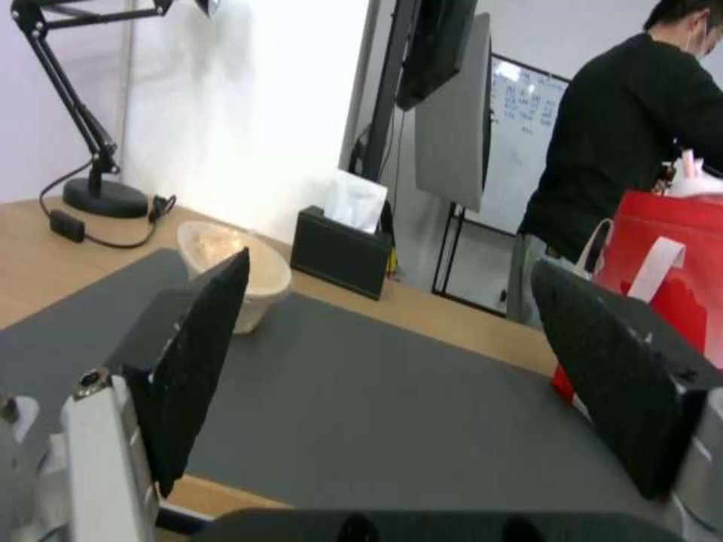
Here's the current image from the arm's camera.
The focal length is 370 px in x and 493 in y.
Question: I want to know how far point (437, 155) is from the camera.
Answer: approximately 205.6 centimeters

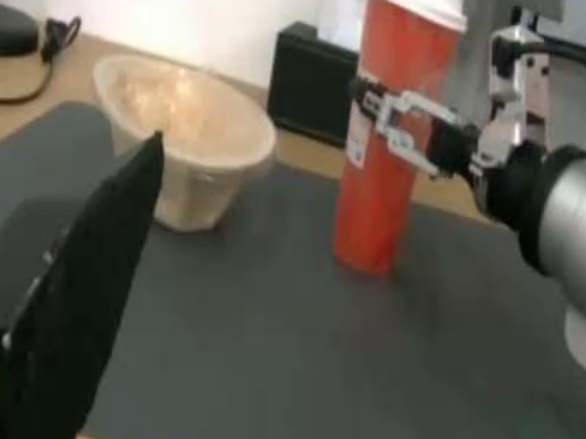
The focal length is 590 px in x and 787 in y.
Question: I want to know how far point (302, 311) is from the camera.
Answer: approximately 43.2 centimeters

